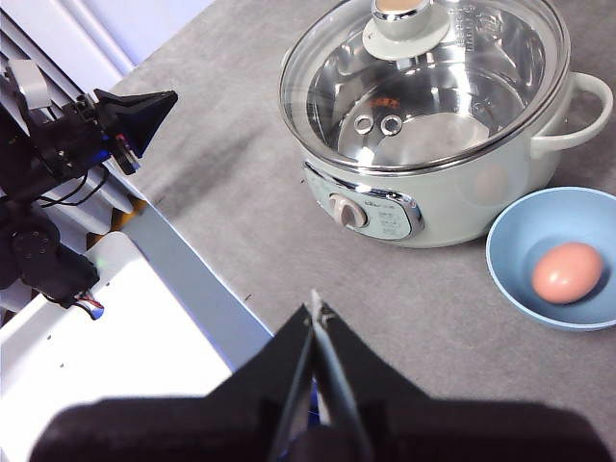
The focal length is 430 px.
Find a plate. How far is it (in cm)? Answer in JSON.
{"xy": [525, 250], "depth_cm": 38.4}
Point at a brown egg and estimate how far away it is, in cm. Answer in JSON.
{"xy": [568, 272], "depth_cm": 34.0}
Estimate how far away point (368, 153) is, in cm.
46.7
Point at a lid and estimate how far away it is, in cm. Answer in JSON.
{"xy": [433, 81], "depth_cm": 45.5}
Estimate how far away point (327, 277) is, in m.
0.452
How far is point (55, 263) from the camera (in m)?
0.502
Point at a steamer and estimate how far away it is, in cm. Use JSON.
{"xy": [452, 192], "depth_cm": 33.6}
